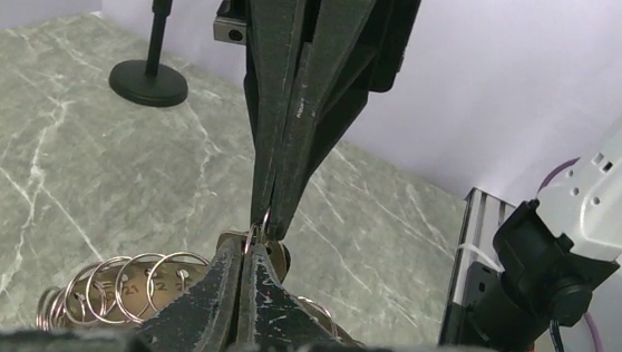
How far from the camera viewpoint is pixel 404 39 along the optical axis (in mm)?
185

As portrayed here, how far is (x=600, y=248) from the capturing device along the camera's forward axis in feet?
1.304

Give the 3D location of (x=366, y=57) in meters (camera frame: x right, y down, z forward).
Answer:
(0.019, -0.043, 0.177)

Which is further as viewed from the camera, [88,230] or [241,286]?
[88,230]

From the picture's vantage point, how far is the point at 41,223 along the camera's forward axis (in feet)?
1.379

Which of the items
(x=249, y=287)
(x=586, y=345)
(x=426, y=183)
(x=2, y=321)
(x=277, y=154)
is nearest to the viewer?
(x=249, y=287)

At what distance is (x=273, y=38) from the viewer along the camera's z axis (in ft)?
0.472

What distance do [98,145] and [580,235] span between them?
484 millimetres

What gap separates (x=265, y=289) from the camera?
102mm

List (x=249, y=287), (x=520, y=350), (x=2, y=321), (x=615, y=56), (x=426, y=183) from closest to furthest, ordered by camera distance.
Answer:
(x=249, y=287) → (x=2, y=321) → (x=520, y=350) → (x=615, y=56) → (x=426, y=183)

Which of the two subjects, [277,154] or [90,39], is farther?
[90,39]

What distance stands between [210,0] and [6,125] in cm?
38.8

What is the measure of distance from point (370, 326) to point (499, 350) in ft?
0.421

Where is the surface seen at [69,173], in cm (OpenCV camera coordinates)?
(-25.4, -0.3, 48.5)

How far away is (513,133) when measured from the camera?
709mm

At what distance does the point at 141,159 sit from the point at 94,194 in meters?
0.082

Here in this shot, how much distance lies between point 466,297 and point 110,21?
705 mm

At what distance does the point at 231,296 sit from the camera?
0.097 metres

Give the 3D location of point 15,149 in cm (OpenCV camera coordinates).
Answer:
(-31.5, -2.8, 48.4)

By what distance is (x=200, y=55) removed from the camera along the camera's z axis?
0.817 meters

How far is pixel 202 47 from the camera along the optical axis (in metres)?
0.811

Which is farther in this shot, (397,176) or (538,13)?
(397,176)

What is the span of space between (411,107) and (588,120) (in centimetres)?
22.9
